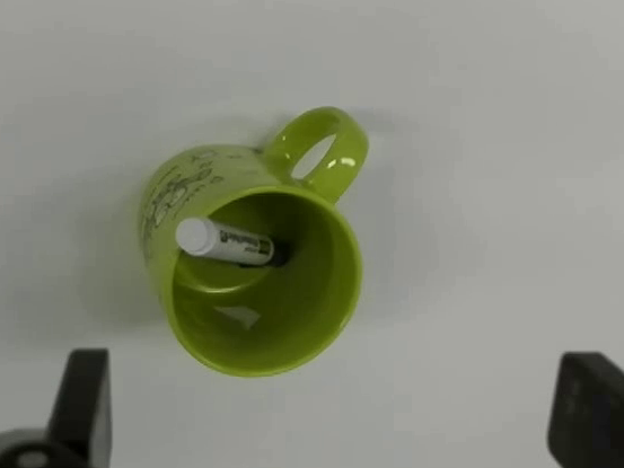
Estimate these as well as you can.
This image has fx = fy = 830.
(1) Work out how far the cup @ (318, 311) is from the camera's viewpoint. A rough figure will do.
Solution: 38 cm.
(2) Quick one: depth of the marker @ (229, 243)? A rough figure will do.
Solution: 33 cm.
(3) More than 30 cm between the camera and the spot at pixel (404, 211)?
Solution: Yes.
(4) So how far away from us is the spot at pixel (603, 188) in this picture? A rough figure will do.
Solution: 50 cm.
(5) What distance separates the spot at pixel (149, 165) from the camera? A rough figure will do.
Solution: 41 cm.
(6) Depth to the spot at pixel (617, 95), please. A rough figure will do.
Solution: 48 cm.
